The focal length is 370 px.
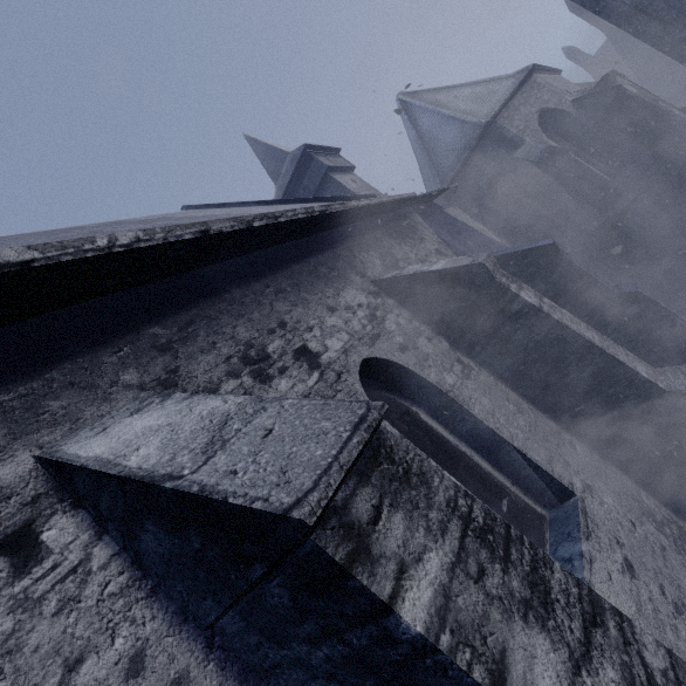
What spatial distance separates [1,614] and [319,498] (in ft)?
5.01

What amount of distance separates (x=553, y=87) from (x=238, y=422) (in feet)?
57.4

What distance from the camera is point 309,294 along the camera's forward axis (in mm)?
4410

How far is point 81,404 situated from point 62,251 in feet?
3.14

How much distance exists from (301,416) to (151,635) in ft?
4.00

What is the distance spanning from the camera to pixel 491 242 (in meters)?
13.0

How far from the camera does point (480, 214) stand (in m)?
14.9

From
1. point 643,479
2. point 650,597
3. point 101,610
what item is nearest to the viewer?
point 101,610

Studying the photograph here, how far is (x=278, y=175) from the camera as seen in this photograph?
21.6 m

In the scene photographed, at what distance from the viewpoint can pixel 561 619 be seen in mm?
1400

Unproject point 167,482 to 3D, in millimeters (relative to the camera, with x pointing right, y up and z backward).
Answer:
(-676, -536, -1445)

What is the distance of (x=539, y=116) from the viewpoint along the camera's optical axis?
13528mm

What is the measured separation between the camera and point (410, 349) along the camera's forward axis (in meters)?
4.63

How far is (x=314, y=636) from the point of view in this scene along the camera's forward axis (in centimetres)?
143

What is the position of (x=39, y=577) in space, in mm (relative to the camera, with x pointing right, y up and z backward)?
(-1365, -1050, -1682)

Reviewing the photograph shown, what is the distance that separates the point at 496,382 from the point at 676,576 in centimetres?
255

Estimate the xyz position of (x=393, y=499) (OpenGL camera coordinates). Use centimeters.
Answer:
(19, -59, -144)

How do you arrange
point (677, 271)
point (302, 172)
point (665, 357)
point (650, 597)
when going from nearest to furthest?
point (650, 597) → point (665, 357) → point (677, 271) → point (302, 172)

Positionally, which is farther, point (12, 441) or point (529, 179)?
point (529, 179)

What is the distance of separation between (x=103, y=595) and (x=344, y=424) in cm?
141

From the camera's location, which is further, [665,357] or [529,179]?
[529,179]

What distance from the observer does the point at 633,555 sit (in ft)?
12.7
